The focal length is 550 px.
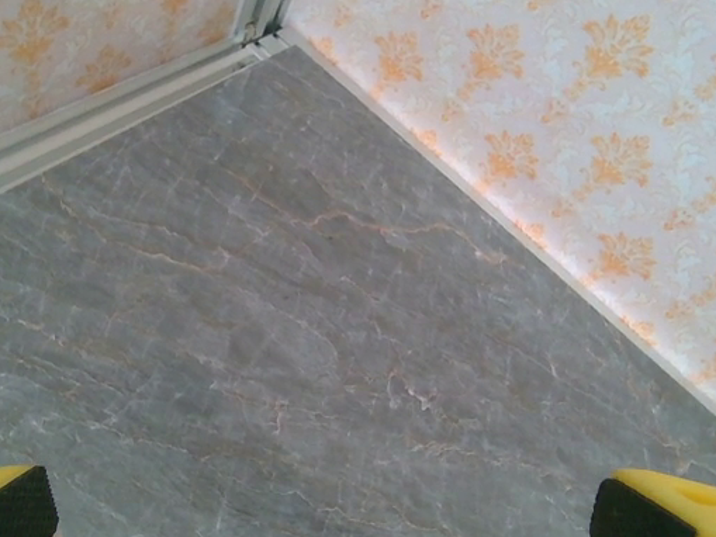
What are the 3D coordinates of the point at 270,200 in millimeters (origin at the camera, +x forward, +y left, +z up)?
(429, 68, 53)

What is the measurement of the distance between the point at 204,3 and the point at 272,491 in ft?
1.429

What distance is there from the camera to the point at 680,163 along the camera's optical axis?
0.472 meters

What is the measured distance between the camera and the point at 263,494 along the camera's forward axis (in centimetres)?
31.2

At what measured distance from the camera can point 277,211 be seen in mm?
427

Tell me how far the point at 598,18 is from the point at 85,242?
1.360 ft

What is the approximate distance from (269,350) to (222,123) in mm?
202

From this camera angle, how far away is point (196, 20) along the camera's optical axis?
519mm

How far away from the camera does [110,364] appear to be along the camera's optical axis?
310mm

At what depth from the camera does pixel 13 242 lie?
32.2 centimetres

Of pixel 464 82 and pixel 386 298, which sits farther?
pixel 464 82

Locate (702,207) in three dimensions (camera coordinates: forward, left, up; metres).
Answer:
(0.481, -0.285, 0.050)

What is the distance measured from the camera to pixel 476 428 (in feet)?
1.322

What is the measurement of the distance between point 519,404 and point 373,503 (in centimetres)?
15.4

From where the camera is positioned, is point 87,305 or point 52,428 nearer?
point 52,428

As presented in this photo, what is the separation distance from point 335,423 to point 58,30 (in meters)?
0.341

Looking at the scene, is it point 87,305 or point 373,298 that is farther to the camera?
point 373,298

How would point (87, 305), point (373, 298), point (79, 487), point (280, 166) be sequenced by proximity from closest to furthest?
point (79, 487)
point (87, 305)
point (373, 298)
point (280, 166)

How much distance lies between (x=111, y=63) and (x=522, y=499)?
0.473 metres

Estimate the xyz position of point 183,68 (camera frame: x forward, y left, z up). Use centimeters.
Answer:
(49.7, 15.8, 18.2)

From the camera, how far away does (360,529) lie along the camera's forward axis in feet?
1.069

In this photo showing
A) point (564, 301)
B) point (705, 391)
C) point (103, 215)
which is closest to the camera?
point (103, 215)

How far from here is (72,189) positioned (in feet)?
1.176
